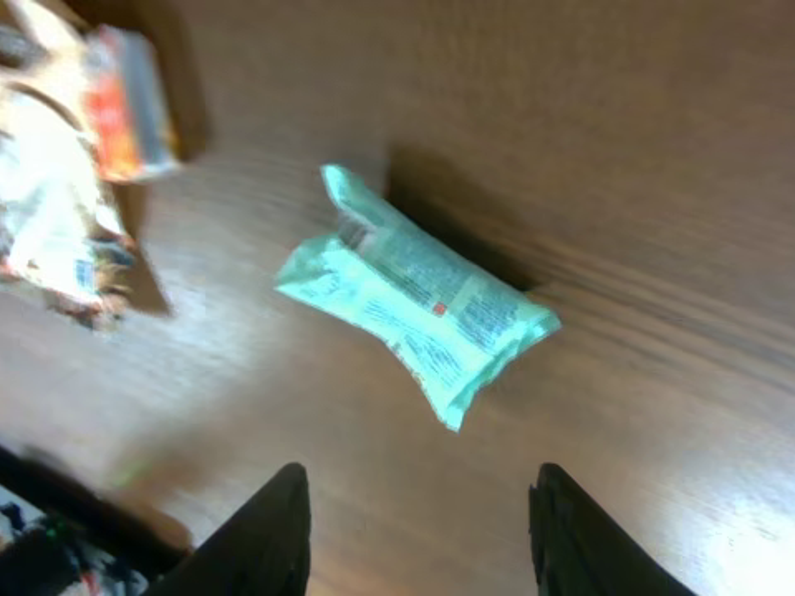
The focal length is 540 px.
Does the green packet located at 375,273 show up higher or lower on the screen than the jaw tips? higher
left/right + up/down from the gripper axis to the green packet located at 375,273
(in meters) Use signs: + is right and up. [-0.018, -0.021]
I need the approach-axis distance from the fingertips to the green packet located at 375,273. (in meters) 0.153
